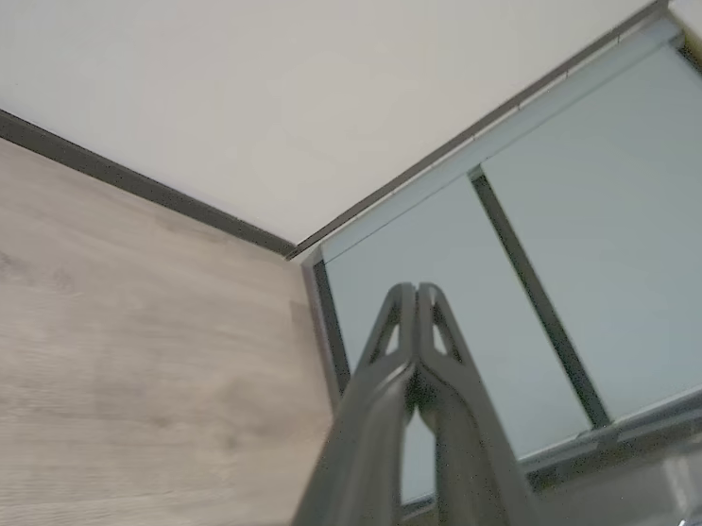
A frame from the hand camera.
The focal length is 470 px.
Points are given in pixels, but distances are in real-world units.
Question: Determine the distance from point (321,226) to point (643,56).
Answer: Around 68.9 cm

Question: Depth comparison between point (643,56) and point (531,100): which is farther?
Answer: Point (531,100)

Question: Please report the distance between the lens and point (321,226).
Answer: Around 102.5 cm

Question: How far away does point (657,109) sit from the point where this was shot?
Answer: Around 61.5 cm

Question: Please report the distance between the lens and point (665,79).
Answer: Around 61.5 cm

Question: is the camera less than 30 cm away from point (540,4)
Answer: Nope

